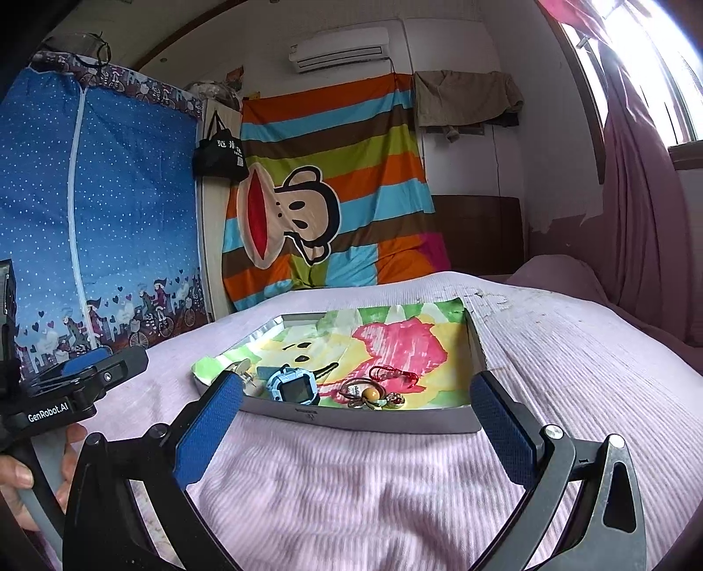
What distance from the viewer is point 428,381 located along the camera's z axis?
0.29 meters

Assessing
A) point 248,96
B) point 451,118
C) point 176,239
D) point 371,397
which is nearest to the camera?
point 371,397

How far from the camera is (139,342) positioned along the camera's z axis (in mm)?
834

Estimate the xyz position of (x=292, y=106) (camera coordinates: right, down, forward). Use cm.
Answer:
(-43.4, -136.5, 155.6)

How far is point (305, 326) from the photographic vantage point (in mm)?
498

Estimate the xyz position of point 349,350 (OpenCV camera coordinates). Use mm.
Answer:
(-6, 82, 404)

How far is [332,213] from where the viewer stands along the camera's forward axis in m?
1.63

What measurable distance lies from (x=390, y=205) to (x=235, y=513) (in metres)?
1.60

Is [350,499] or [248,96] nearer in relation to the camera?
[350,499]

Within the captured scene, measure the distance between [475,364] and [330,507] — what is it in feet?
0.71

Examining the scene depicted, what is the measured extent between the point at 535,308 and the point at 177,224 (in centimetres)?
139.5

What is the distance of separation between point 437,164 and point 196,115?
1559mm

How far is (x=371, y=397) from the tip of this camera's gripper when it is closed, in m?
0.14

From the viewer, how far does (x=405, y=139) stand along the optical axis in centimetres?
154.2

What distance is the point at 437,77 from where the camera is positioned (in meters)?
1.35

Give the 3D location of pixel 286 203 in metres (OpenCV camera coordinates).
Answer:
(-0.419, -0.581, 1.585)

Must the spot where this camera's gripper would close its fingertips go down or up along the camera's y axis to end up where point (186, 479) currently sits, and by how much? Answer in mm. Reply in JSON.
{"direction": "down", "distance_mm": 17}

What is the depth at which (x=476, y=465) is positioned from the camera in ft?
0.55

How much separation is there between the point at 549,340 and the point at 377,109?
6.109ft

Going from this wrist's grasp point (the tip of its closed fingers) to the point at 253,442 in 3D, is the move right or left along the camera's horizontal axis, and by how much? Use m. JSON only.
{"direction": "left", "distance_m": 0.106}

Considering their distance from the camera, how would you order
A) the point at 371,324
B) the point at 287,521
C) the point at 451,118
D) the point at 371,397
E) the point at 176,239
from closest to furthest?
the point at 287,521 < the point at 371,397 < the point at 371,324 < the point at 176,239 < the point at 451,118

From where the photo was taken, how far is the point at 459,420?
19.8cm

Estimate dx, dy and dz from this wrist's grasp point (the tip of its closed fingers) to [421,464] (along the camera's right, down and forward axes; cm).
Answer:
(5.4, 10.1, 5.5)

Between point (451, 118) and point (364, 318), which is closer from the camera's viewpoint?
point (364, 318)

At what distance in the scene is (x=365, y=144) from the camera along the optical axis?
1.59 meters

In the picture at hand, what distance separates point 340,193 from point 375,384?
1.53m

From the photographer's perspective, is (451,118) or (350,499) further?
(451,118)
